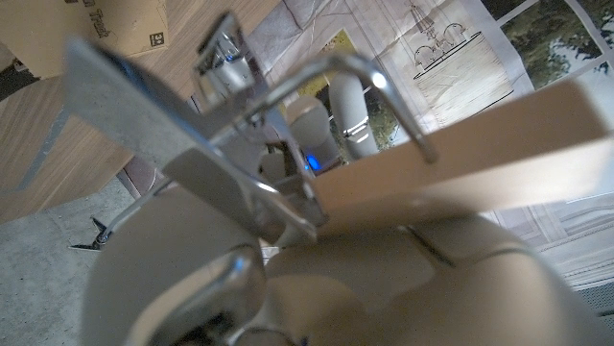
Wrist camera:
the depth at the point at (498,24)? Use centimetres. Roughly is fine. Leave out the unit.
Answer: 35
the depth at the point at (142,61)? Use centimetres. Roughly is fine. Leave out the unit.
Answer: 39
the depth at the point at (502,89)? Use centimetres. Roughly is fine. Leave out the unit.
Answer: 36
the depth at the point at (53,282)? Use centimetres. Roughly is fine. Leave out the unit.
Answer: 64
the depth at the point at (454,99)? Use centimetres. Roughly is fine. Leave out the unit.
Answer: 38
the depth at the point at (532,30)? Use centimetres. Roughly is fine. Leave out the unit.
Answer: 33
